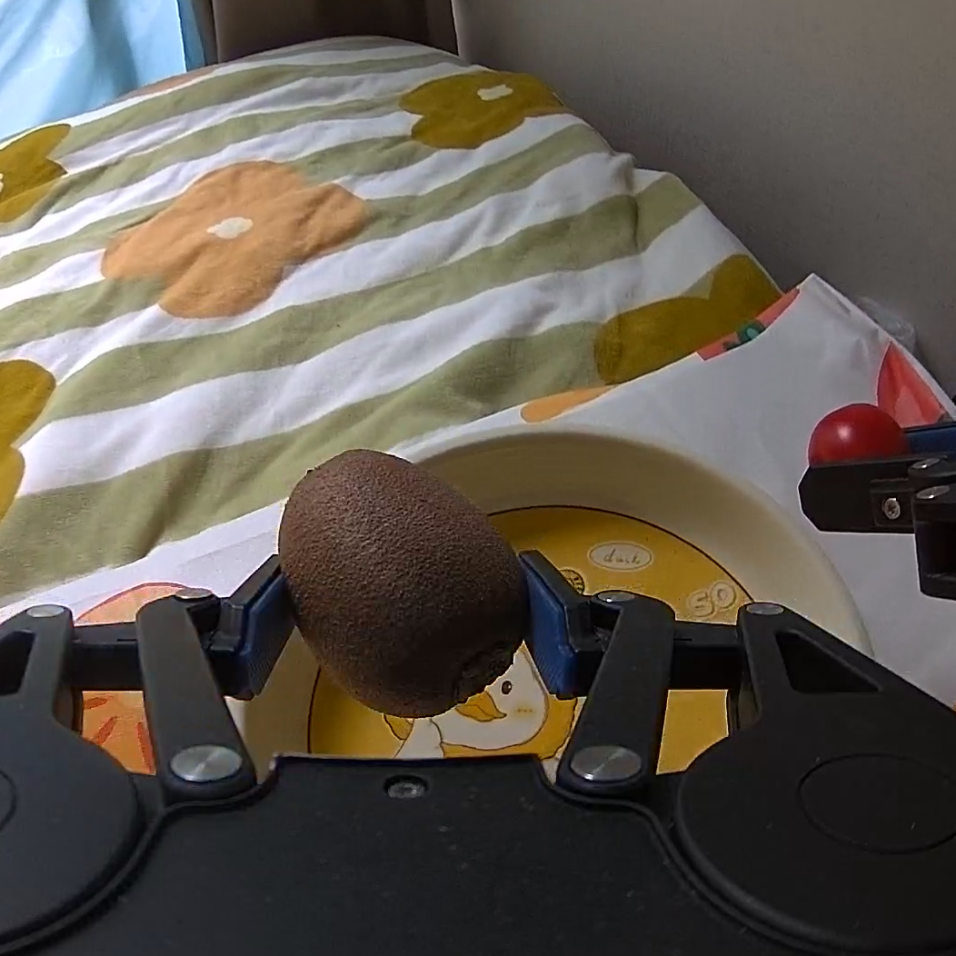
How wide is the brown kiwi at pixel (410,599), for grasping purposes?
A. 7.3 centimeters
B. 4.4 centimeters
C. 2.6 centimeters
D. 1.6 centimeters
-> B. 4.4 centimeters
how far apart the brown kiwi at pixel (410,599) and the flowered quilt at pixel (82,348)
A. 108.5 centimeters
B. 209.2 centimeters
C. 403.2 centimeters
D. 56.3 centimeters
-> D. 56.3 centimeters
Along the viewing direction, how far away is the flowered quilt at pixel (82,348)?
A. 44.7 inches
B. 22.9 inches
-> B. 22.9 inches
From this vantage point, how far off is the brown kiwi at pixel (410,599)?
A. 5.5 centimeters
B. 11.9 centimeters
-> B. 11.9 centimeters
